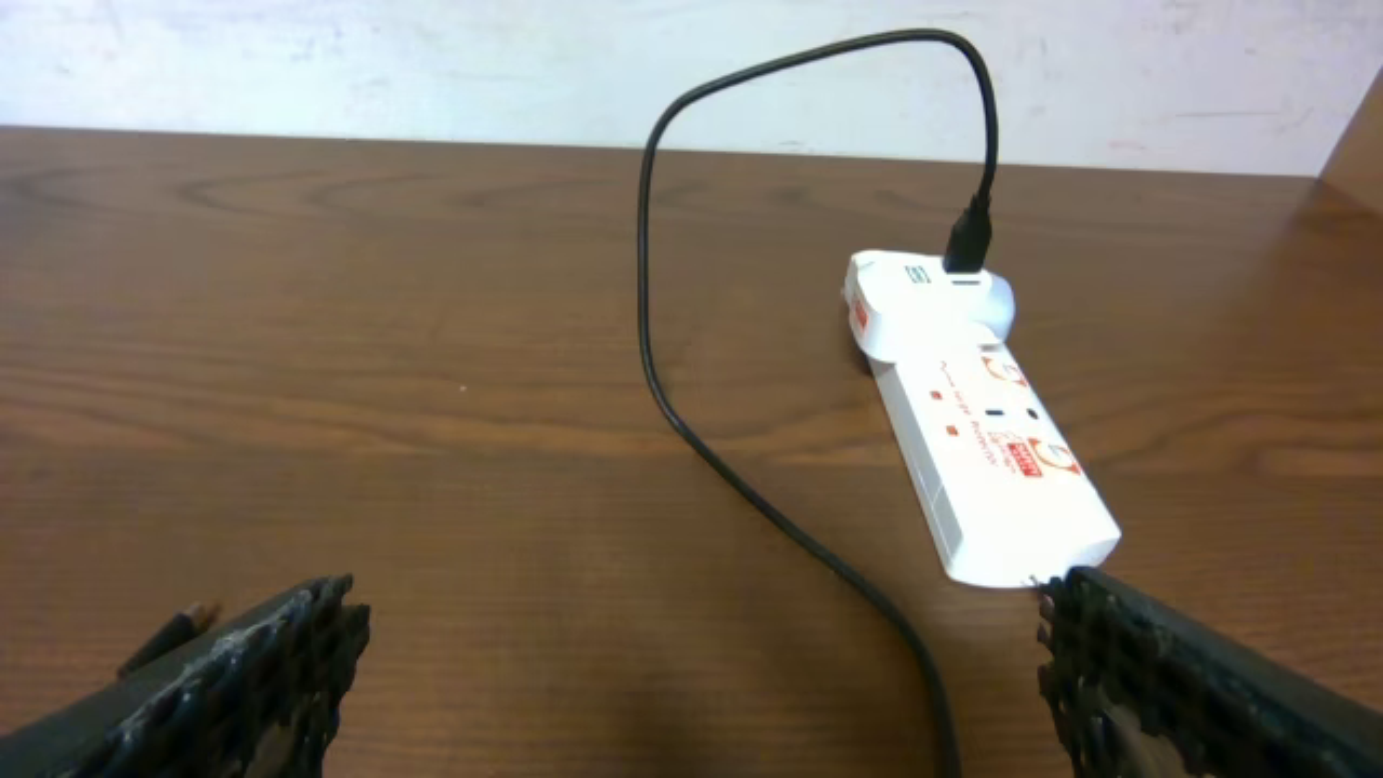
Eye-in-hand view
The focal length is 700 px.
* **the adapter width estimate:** 2.3 inches
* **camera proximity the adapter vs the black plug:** the adapter
